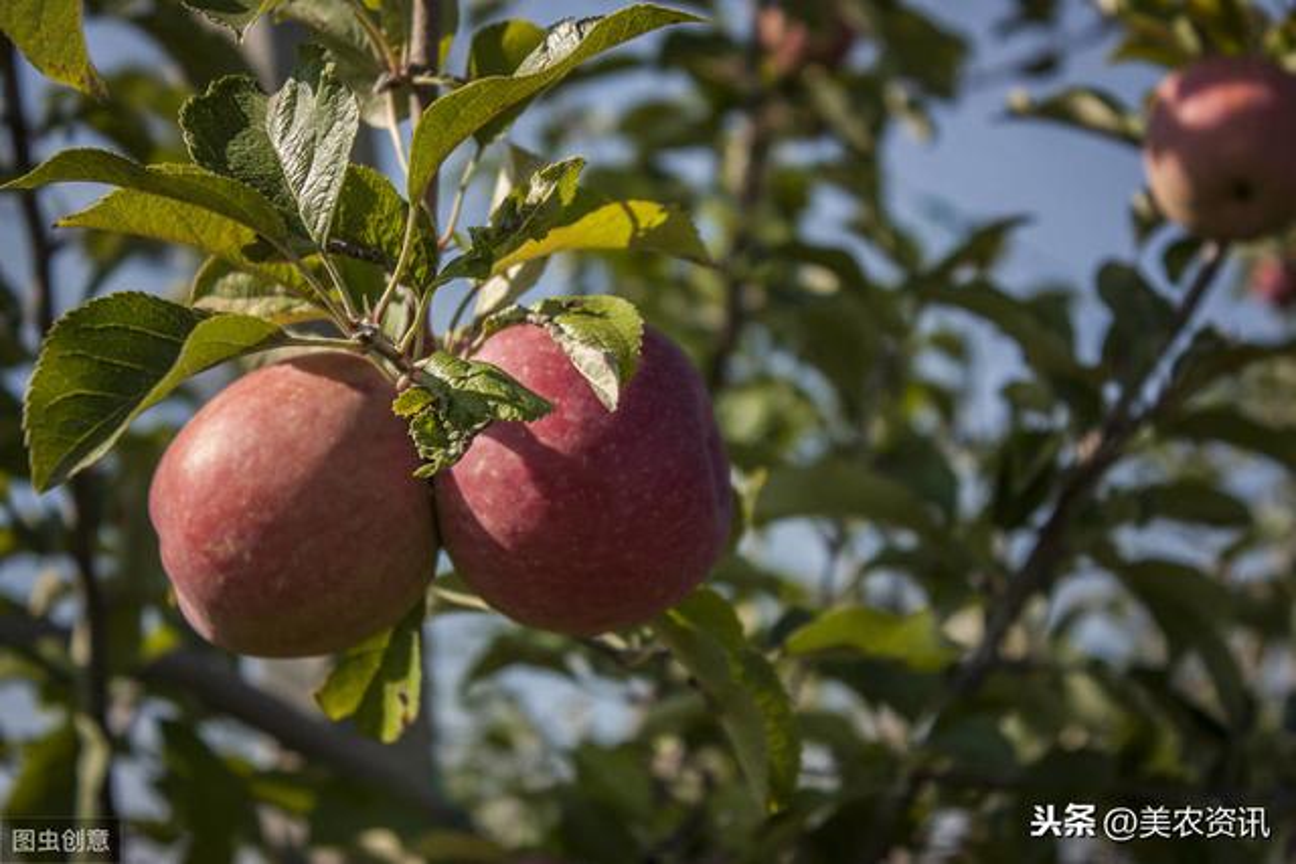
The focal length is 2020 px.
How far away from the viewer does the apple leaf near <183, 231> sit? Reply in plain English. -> The apple leaf near <183, 231> sits 56.4 cm from the camera.
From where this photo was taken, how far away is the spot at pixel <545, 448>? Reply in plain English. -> From where the picture was taken, the spot at pixel <545, 448> is about 56.4 cm away.
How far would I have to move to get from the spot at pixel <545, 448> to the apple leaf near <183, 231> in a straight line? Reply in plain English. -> The straight-line distance between the spot at pixel <545, 448> and the apple leaf near <183, 231> is 11.8 cm.
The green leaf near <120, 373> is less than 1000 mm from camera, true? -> yes
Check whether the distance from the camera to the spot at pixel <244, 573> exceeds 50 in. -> no
